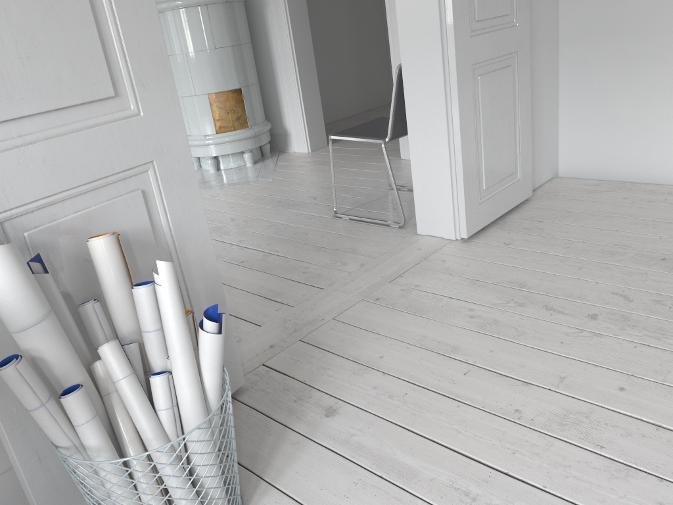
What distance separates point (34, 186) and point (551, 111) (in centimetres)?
281

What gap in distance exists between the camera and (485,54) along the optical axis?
8.32 feet

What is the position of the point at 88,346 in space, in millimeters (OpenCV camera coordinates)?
(-579, 223, 1359)

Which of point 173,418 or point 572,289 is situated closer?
point 173,418

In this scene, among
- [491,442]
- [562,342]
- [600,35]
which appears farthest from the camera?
[600,35]

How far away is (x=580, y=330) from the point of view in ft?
6.18

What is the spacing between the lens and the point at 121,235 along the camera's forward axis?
1.40m

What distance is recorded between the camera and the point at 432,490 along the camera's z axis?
1352 millimetres

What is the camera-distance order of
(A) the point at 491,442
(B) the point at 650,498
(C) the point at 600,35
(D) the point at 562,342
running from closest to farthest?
(B) the point at 650,498
(A) the point at 491,442
(D) the point at 562,342
(C) the point at 600,35

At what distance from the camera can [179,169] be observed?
153cm

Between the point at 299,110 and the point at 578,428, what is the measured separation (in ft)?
12.8

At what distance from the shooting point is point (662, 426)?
144 cm

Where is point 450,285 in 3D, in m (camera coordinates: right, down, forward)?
(0.45, 0.14, 2.31)

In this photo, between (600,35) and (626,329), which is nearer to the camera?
(626,329)

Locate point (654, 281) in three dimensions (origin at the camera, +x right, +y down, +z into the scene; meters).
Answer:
(1.15, 0.11, 2.10)

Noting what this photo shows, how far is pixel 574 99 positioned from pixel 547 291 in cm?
157

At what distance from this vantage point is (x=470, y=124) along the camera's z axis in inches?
99.9

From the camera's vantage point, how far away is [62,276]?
1.29 m

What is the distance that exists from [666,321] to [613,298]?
0.21 metres

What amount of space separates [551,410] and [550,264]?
3.08 ft

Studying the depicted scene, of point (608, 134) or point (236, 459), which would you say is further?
point (608, 134)

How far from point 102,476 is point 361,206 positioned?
2.43 meters

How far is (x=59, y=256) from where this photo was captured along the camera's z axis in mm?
1279
